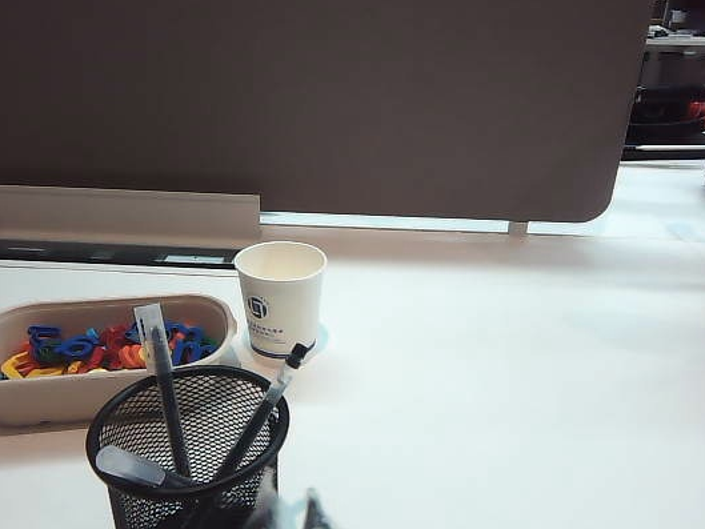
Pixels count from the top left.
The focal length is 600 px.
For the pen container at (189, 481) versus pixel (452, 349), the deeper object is pixel (452, 349).
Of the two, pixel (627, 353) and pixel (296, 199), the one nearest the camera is pixel (627, 353).
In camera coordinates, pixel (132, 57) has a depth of 68.1 centimetres.
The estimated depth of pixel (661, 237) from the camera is 76.6 centimetres.
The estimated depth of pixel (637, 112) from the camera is 115.4 centimetres.
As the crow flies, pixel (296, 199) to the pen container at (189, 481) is 51.4 centimetres.
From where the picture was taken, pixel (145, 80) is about 69.2 centimetres away.
